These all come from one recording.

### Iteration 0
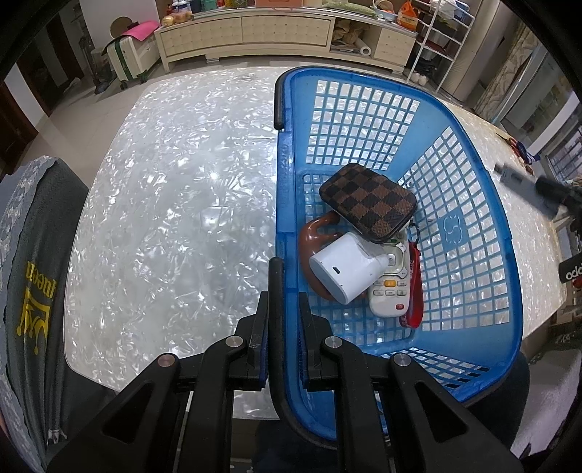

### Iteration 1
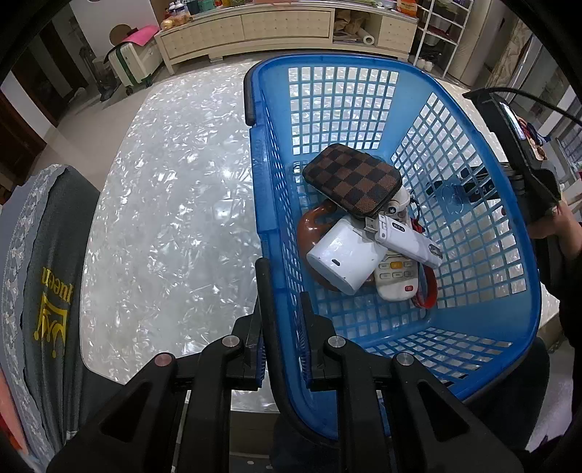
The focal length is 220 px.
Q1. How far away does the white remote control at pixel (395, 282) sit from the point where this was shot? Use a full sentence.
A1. The picture puts the white remote control at pixel (395, 282) at a depth of 7.8 in.

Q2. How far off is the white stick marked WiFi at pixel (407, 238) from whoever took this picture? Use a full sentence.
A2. The range from the camera to the white stick marked WiFi at pixel (407, 238) is 7.2 in.

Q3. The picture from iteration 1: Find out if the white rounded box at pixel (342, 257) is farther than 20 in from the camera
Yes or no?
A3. No

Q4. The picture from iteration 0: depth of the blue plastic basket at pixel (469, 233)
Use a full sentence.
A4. The picture puts the blue plastic basket at pixel (469, 233) at a depth of 6.2 in.

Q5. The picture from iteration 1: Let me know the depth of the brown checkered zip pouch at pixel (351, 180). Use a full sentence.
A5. The distance between the lens and the brown checkered zip pouch at pixel (351, 180) is 8.1 in.

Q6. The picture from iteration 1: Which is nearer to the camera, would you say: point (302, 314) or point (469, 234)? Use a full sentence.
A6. Between point (302, 314) and point (469, 234), the one closer to the camera is point (302, 314).

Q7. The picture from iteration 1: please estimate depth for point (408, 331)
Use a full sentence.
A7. The camera is separated from point (408, 331) by 8.0 in.

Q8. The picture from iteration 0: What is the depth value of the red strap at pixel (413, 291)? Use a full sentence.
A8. The estimated depth of the red strap at pixel (413, 291) from the camera is 8.4 in.

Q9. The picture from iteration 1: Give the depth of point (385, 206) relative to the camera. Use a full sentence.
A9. The depth of point (385, 206) is 7.6 in.

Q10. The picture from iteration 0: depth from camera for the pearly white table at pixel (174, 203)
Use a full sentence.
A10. The estimated depth of the pearly white table at pixel (174, 203) from the camera is 10.3 in.

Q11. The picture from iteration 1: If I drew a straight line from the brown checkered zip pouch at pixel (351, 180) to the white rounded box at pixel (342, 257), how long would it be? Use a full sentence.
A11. Measured in 3D, the distance from the brown checkered zip pouch at pixel (351, 180) to the white rounded box at pixel (342, 257) is 3.0 in.

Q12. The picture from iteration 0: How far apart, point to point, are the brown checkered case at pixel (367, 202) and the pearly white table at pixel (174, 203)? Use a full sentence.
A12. The distance from the brown checkered case at pixel (367, 202) to the pearly white table at pixel (174, 203) is 9.1 in.

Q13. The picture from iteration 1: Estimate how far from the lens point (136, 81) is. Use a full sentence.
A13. Point (136, 81) appears at a camera distance of 42.9 in.

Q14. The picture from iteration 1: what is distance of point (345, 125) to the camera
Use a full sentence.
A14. Measured from the camera, point (345, 125) is 8.9 in away.

